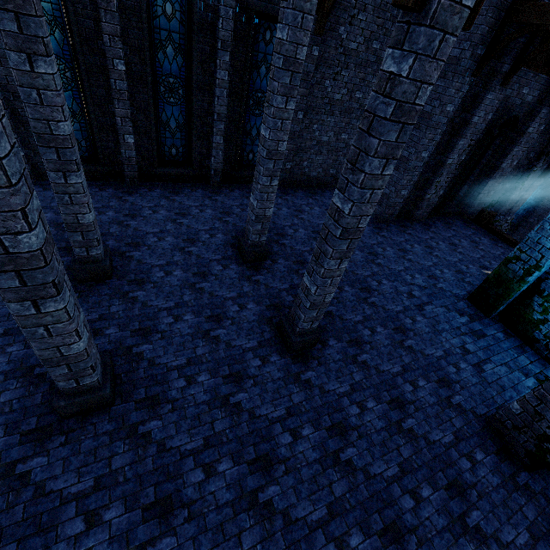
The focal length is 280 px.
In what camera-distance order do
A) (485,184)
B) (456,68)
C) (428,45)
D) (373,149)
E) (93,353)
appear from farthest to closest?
(485,184) → (456,68) → (93,353) → (373,149) → (428,45)

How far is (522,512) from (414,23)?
7271mm

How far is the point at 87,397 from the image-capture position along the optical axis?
13.5 feet

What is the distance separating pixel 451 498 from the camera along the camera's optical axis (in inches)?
179

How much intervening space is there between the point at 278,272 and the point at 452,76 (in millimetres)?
8076

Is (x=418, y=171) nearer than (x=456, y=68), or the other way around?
(x=456, y=68)

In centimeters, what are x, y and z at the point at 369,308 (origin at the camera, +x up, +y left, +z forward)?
(-94, -262, 759)

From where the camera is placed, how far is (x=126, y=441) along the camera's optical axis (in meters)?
4.22

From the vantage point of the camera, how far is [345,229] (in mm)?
4070

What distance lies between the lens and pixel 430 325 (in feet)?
24.9

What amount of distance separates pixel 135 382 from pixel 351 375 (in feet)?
13.9

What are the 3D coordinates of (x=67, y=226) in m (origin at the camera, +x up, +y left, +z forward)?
(0.95, 4.05, 5.37)

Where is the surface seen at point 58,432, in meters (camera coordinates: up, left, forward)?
(-2.37, 3.25, 4.13)

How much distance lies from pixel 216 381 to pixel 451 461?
454 centimetres

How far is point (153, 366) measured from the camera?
517 cm

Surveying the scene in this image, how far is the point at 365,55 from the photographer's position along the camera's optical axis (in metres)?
10.1

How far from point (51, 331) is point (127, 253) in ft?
14.6

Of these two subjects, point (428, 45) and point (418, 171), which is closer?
point (428, 45)

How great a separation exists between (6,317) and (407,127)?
295 inches

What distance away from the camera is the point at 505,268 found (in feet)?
25.5

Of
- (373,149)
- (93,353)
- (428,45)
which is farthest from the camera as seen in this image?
(93,353)

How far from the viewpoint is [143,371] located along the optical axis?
5059 mm
